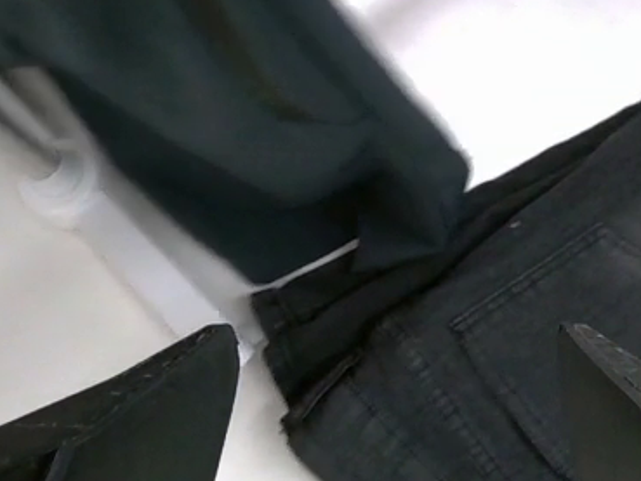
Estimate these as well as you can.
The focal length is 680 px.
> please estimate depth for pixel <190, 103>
27.1 centimeters.
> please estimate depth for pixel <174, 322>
46.1 centimeters.
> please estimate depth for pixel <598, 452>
11.1 centimeters.
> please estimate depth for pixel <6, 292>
51.0 centimeters.
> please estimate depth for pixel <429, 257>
42.6 centimeters.
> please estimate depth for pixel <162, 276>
47.0 centimeters.
